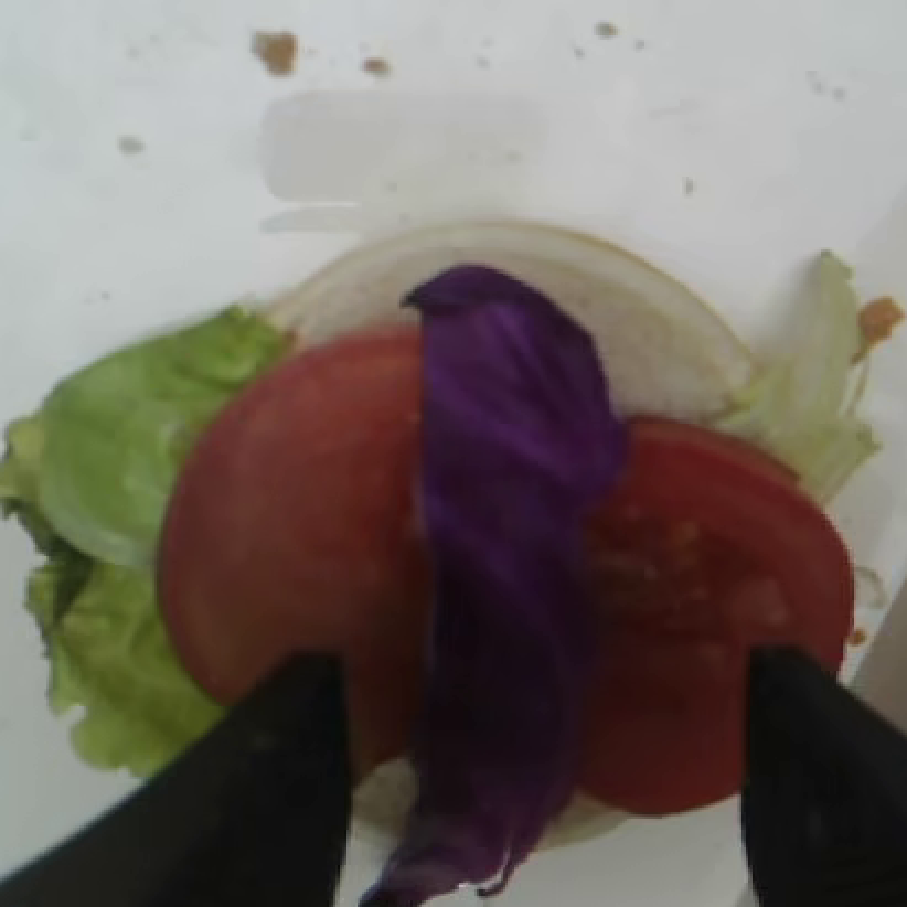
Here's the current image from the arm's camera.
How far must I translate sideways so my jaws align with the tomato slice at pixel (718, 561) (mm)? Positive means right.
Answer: 22
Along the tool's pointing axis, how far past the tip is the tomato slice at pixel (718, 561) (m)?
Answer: 0.022
